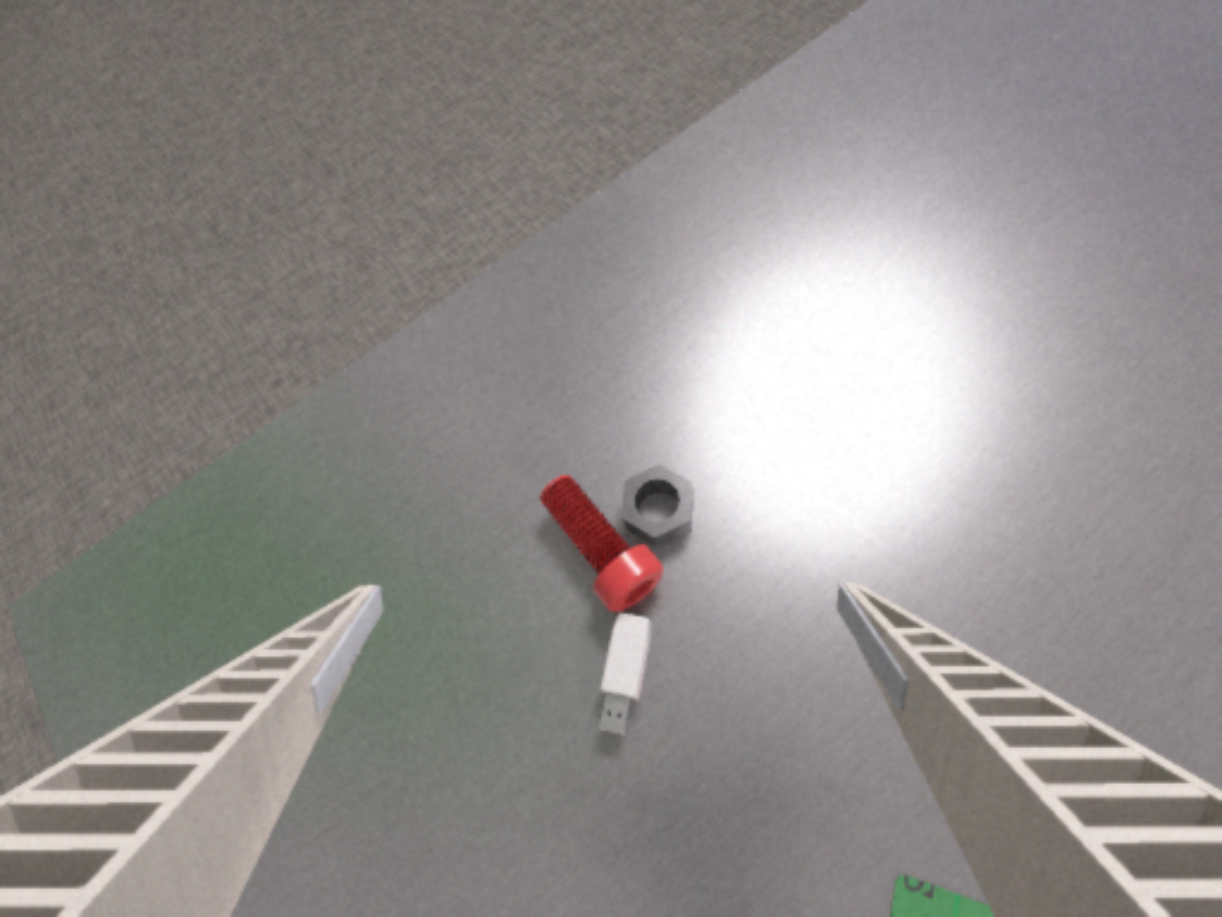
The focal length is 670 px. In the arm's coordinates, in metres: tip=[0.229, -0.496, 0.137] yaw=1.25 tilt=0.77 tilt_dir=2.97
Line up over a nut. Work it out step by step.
Nut: at (647, 488)
Going straight down, the gripper lands at: (658, 679)
Gap right in the picture: about -0.001 m
Gap up in the picture: about 0.070 m
Picture right, in the arm's axes = (cos(yaw), sin(yaw)) = (cos(1.25), sin(1.25)) = (0.315, 0.949)
Picture up, in the arm's axes = (-sin(yaw), cos(yaw)) = (-0.949, 0.315)
Move = gap right * picture right + gap up * picture up = -0.001 * (0.315, 0.949) + 0.070 * (-0.949, 0.315) = (-0.067, 0.021) m
Target = tip + move = (0.229, -0.496) + (-0.067, 0.021) = (0.162, -0.475) m
Length of the move = sqrt((-0.067)^2 + 0.021^2) = 0.070 m
Already lined up (within 0.02 m)? 0.070 >= 0.02, so no
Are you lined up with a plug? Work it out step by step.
Plug: at (624, 669)
Going straight down, the gripper lands at: (658, 679)
Gap right in the picture: about -0.011 m
Gap up in the picture: about 0.002 m
Picture right, in the arm's axes = (cos(yaw), sin(yaw)) = (cos(1.25), sin(1.25)) = (0.315, 0.949)
Picture up, in the arm's axes = (-sin(yaw), cos(yaw)) = (-0.949, 0.315)
Move = gap right * picture right + gap up * picture up = -0.011 * (0.315, 0.949) + 0.002 * (-0.949, 0.315) = (-0.005, -0.010) m
Target = tip + move = (0.229, -0.496) + (-0.005, -0.010) = (0.224, -0.506) m
Length of the move = sqrt((-0.005)^2 + (-0.010)^2) = 0.011 m
Lined up (within 0.02 m)? 0.011 < 0.02, so yes
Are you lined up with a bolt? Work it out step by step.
Bolt: at (602, 545)
Going straight down, the gripper lands at: (658, 679)
Gap right in the picture: about -0.018 m
Gap up in the picture: about 0.045 m
Picture right, in the arm's axes = (cos(yaw), sin(yaw)) = (cos(1.25), sin(1.25)) = (0.315, 0.949)
Picture up, in the arm's axes = (-sin(yaw), cos(yaw)) = (-0.949, 0.315)
Move = gap right * picture right + gap up * picture up = -0.018 * (0.315, 0.949) + 0.045 * (-0.949, 0.315) = (-0.048, -0.003) m
Target = tip + move = (0.229, -0.496) + (-0.048, -0.003) = (0.181, -0.499) m
Length of the move = sqrt((-0.048)^2 + (-0.003)^2) = 0.048 m
Lined up (within 0.02 m)? 0.048 >= 0.02, so no
